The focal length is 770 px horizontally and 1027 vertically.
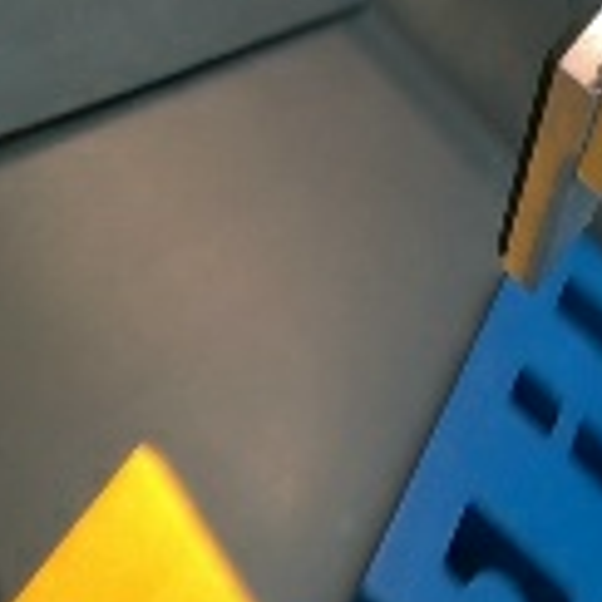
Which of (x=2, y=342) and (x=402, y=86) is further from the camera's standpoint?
(x=402, y=86)

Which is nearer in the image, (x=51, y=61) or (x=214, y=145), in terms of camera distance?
(x=51, y=61)

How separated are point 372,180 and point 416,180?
3.4 centimetres

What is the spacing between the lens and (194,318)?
39.4 centimetres

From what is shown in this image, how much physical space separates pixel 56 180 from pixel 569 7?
13.43 inches

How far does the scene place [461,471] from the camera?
33.2 cm

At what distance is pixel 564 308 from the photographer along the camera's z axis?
0.43 m

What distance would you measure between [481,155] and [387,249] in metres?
0.12

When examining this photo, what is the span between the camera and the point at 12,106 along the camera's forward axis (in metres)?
0.41

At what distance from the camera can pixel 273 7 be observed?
0.53 m

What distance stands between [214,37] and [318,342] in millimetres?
179

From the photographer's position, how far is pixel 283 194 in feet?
1.51

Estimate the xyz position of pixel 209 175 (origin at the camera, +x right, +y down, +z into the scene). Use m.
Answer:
(-0.053, -0.056, 0.448)

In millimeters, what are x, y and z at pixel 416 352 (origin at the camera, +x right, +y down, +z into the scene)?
(64, 21, 430)

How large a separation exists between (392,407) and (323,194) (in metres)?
0.12

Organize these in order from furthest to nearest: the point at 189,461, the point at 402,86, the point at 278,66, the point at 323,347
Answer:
the point at 402,86
the point at 278,66
the point at 323,347
the point at 189,461

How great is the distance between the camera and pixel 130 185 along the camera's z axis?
42.5cm

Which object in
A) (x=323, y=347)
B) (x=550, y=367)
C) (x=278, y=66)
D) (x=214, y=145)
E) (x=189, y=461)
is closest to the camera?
(x=189, y=461)

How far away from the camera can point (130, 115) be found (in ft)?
1.48

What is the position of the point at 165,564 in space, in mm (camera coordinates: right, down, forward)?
(-36, 52, 213)

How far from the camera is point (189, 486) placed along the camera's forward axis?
0.35m

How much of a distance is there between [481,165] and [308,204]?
5.79 inches

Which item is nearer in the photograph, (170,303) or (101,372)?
(101,372)
